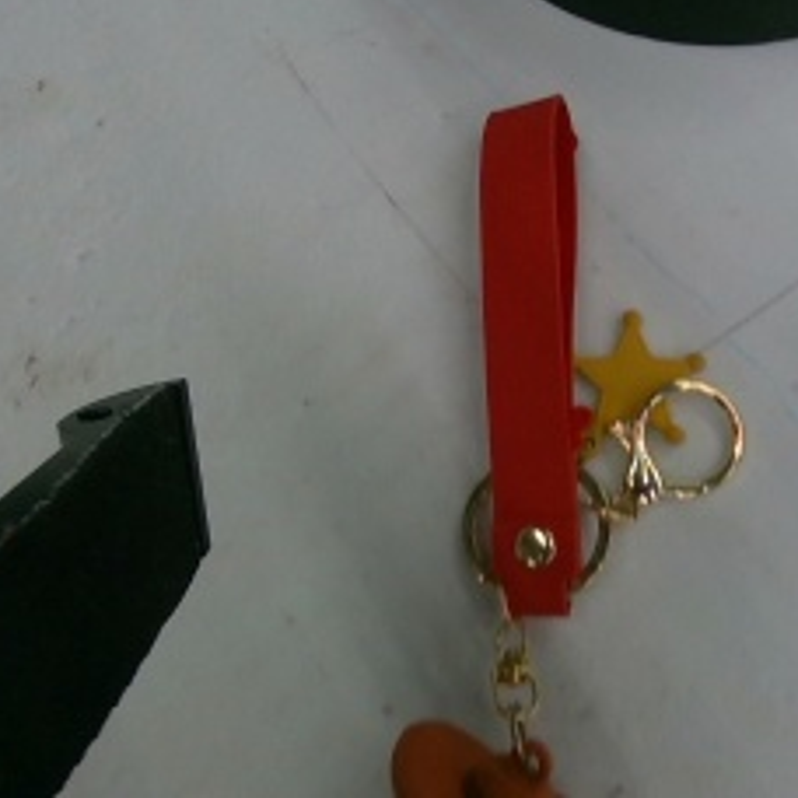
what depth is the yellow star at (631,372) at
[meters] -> 0.161 m
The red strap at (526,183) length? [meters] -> 0.104 m
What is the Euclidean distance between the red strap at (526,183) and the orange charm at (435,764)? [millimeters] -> 114 mm
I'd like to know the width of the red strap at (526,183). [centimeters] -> 1.6 cm
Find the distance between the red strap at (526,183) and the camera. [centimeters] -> 15.6 cm
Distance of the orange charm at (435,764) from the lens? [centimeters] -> 14.0 cm
